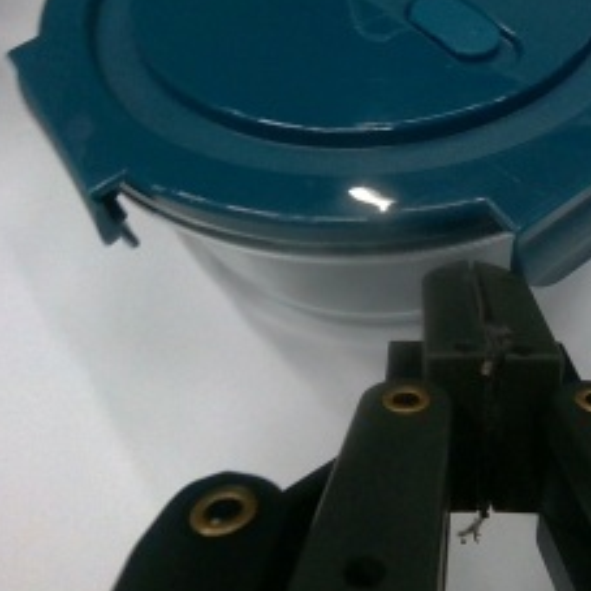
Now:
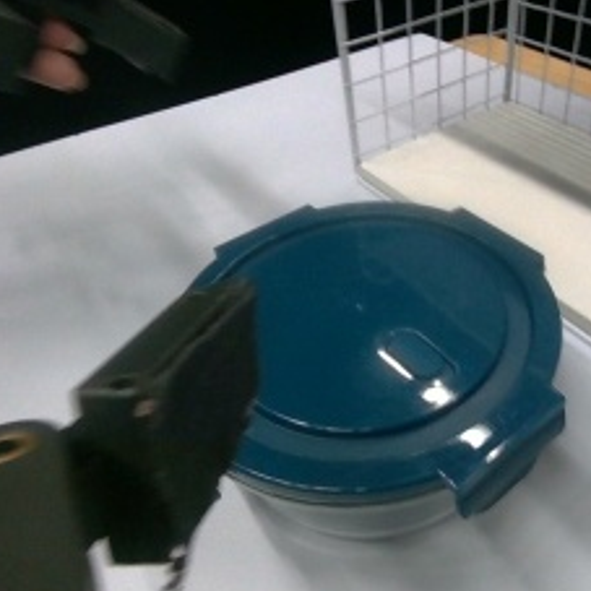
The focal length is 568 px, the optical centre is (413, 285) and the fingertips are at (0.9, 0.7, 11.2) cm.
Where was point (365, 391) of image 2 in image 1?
[364, 74]
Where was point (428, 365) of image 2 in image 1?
[475, 40]
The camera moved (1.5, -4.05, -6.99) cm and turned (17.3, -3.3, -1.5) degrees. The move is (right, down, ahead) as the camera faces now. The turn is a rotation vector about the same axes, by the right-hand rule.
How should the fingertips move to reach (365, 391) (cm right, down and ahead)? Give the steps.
Match in image 1: (364, 74)
Lens distortion: small
With the camera's turn undone = (364, 74) rotated by (-17.3, 3.3, 1.5) degrees = (402, 254)
Shift in y = 254 - 391 = -137 px
Pixels from centre = 254 - 285 = -31 px
Depth = (focal length · move down - pixels from centre · move ahead) / shift = (568 · (-4.05) - (-31) · (-6.99)) / (-137) = (-2300.4 - 216.69) / (-137) = -2517.09 / (-137) = 18.4 cm
Right of the camera = (x - centre x) · depth / focal length = (365 - 413) · 18.4 / 568 = -1.6 cm
Down from the camera = (y - centre y) · depth / focal length = (391 - 285) · 18.4 / 568 = 3.4 cm
From the fingertips = (right, down, depth) - fingertips = (-1.6, 3.4, 18.4) - (0.9, 0.7, 11.2) = (-2.5, 2.7, 7.2) cm
Between the fingers? no
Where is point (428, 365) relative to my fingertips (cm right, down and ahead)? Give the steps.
Match in image 1: (475, 40)
Lens distortion: small
With the camera's turn undone = (475, 40) rotated by (-17.3, 3.3, 1.5) degrees = (506, 226)
Shift in y = 226 - 365 = -139 px
Pixels from centre = 226 - 285 = -59 px
Depth = (focal length · move down - pixels from centre · move ahead) / shift = (568 · (-4.05) - (-59) · (-6.99)) / (-139) = (-2300.4 - 412.41) / (-139) = -2712.81 / (-139) = 19.5 cm
Right of the camera = (x - centre x) · depth / focal length = (428 - 413) · 19.5 / 568 = 0.5 cm
Down from the camera = (y - centre y) · depth / focal length = (365 - 285) · 19.5 / 568 = 2.7 cm
From the fingertips = (right, down, depth) - fingertips = (0.5, 2.7, 19.5) - (0.9, 0.7, 11.2) = (-0.4, 2.0, 8.3) cm
Between the fingers? no
